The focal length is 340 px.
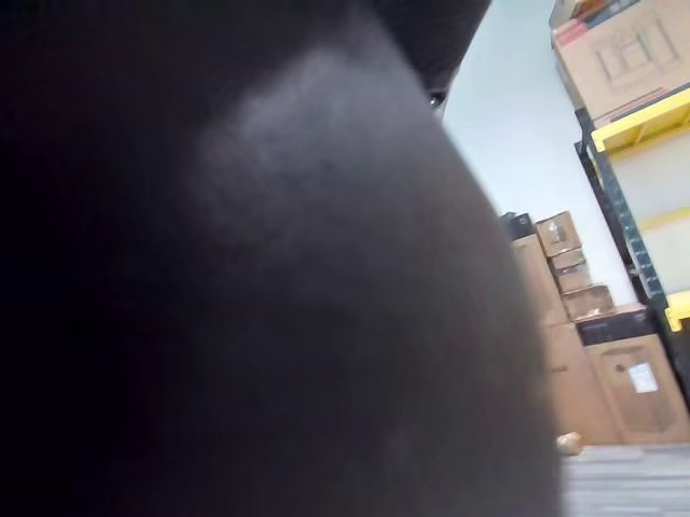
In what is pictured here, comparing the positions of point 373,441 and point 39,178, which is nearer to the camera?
point 39,178

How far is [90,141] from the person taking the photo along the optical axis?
0.07m

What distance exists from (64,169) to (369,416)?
89 millimetres

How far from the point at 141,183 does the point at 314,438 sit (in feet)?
0.23

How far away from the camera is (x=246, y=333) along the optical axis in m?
0.08

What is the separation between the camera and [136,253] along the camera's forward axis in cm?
7.3

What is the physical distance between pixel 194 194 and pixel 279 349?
1.64 inches

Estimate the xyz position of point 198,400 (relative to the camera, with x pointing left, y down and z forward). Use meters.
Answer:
(0.028, 0.027, 0.073)

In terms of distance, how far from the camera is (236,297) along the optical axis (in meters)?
0.08

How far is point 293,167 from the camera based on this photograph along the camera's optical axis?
91mm

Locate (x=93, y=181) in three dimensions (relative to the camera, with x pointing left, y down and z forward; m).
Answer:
(0.049, -0.020, 0.071)

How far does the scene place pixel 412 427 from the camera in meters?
0.09

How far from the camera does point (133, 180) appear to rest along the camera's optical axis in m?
0.07

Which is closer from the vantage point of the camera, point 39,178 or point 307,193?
point 39,178

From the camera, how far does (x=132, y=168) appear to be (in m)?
0.07

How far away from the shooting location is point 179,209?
3.05 inches

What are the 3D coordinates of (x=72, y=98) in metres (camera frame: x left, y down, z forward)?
(0.054, -0.037, 0.071)

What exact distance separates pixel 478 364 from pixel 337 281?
0.06 m
